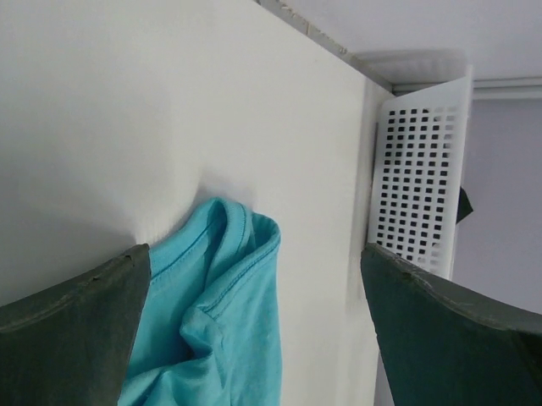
Operator: Is the camera more than 34 cm away from the collar at [226, 283]? Return JSON.
Robot: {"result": false}
Operator: Now find how far pixel [528, 325] is from the collar at [226, 283]. [cm] No need to be exact. Return JSON.
Robot: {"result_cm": 13}
Operator: Tell me which of pixel [489, 330] and pixel [168, 270] is more distant from the lens. Return JSON.
Robot: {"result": "pixel [168, 270]"}
